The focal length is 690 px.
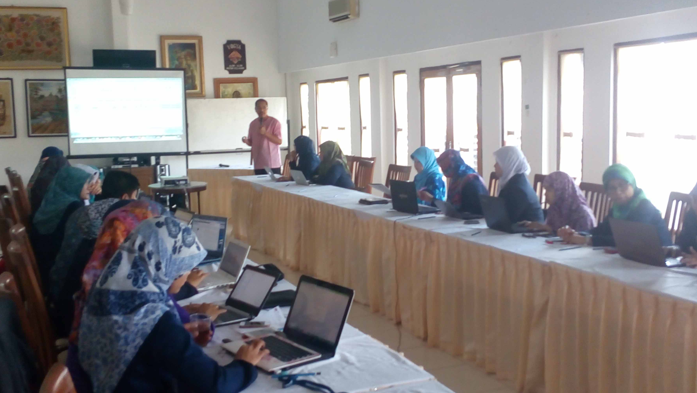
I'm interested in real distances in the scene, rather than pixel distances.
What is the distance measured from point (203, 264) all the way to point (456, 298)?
1.35 metres

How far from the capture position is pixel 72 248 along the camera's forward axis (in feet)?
9.55

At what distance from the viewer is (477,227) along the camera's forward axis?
3.93 m

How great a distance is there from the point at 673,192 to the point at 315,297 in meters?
2.63

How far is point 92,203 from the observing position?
307 centimetres

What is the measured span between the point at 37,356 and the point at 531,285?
2.03 metres

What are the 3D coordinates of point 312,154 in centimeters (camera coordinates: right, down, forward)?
(-36, -42, 700)

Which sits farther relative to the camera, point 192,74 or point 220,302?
point 192,74

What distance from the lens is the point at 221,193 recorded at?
8.83 metres

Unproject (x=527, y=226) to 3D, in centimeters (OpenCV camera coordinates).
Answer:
(98, 16, 377)

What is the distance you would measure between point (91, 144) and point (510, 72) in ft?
18.2

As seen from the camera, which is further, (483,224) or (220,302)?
(483,224)

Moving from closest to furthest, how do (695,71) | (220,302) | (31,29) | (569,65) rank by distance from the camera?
(220,302) → (695,71) → (569,65) → (31,29)

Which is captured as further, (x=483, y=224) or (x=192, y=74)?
(x=192, y=74)

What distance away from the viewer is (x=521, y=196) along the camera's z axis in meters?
4.04

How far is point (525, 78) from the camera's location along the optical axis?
236 inches

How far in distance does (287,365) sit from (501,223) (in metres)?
2.13

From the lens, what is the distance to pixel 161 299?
1772mm

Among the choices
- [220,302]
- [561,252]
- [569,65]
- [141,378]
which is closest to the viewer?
[141,378]

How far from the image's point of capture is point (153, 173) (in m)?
9.41

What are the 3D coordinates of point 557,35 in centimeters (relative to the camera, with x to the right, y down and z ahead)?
(173, -132, 569)

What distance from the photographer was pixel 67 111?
9.02 meters

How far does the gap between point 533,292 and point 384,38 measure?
5.21 meters
